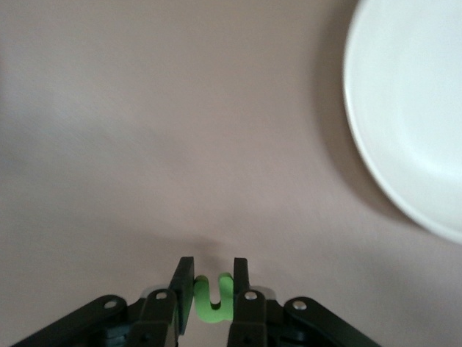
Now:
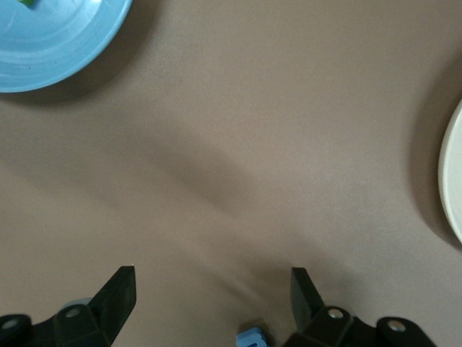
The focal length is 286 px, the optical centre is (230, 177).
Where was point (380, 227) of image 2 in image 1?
[328, 233]
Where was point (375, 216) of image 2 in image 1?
[316, 222]
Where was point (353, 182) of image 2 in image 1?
[274, 191]
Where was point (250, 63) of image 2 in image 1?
[105, 97]
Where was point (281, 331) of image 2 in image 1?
out of view
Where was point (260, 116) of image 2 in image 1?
[136, 151]
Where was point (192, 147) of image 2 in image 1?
[67, 213]
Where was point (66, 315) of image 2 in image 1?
on the gripper
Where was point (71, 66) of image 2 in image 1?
out of view
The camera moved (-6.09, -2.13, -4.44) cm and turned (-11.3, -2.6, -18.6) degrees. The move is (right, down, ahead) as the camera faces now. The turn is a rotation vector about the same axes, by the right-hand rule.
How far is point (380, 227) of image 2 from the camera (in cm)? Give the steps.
In image 1: (328, 233)
Lens distortion: small
Without the rotation = (328, 233) rotated by (11.3, 2.6, 18.6) degrees = (326, 207)
Disparity in x = 326 - 380 = -54 px
Pixels from centre = 326 - 230 = 96 px
Depth = (focal length * move right - pixels from centre * move ahead) / disparity = (286 * (-6.09) - 96 * (-4.44)) / (-54) = (-1741.74 - (-426.24)) / (-54) = -1315.5 / (-54) = 24.4 cm
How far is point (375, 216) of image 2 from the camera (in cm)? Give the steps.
In image 1: (316, 222)
Lens distortion: small
Without the rotation = (316, 222) rotated by (11.3, 2.6, 18.6) degrees = (318, 193)
Disparity in x = 318 - 375 = -57 px
Pixels from centre = 318 - 230 = 88 px
Depth = (focal length * move right - pixels from centre * move ahead) / disparity = (286 * (-6.09) - 88 * (-4.44)) / (-57) = (-1741.74 - (-390.72)) / (-57) = -1351.02 / (-57) = 23.7 cm
